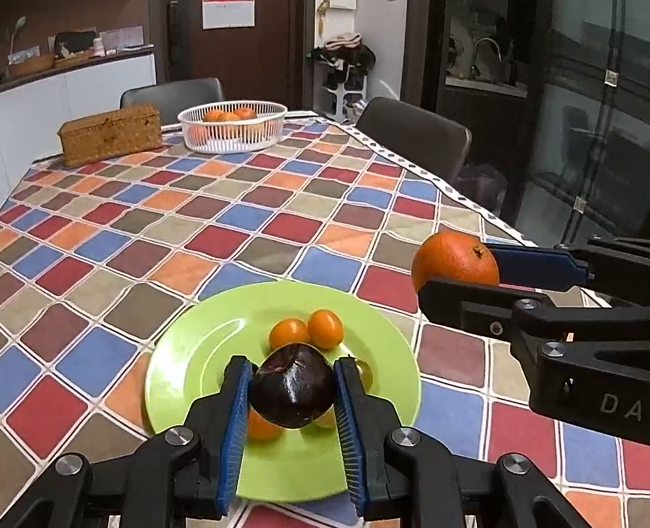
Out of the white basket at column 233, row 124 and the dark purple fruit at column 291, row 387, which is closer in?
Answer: the dark purple fruit
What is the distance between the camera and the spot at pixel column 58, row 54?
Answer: 51.2 inches
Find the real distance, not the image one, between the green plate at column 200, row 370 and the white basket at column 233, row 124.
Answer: 22.3 inches
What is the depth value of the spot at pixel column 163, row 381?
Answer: 10.2 inches
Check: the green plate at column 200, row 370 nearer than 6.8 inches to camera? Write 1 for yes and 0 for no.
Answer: 0
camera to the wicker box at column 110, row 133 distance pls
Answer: 28.3 inches
